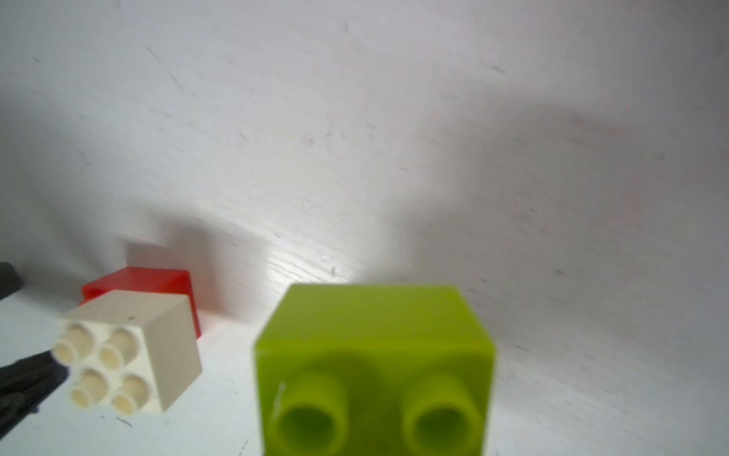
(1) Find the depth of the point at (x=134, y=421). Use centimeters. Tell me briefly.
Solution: The point at (x=134, y=421) appears at a camera distance of 14.9 cm.
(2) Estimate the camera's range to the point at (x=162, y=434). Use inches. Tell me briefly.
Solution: The depth of the point at (x=162, y=434) is 5.9 in.
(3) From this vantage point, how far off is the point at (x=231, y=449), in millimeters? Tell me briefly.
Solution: The range from the camera to the point at (x=231, y=449) is 144 mm.
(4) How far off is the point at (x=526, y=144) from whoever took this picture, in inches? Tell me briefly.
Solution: Along the camera's viewing axis, the point at (x=526, y=144) is 3.6 in out.
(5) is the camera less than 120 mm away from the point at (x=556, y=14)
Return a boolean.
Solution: True
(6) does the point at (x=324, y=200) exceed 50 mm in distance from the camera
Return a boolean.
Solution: True
